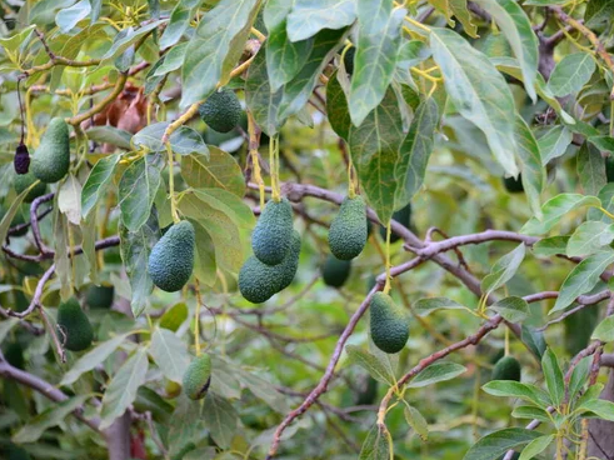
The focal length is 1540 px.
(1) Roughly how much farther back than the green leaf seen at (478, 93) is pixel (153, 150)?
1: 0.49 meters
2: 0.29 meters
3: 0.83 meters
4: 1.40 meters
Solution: 2
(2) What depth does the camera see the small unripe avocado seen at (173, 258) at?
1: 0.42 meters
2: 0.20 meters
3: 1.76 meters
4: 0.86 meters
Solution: 3
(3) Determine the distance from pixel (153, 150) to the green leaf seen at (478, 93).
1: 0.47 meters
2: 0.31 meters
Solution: 1
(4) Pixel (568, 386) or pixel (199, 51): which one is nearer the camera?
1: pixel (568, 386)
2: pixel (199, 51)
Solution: 2
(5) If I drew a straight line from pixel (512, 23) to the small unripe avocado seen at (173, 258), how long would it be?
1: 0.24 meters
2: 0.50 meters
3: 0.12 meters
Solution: 2
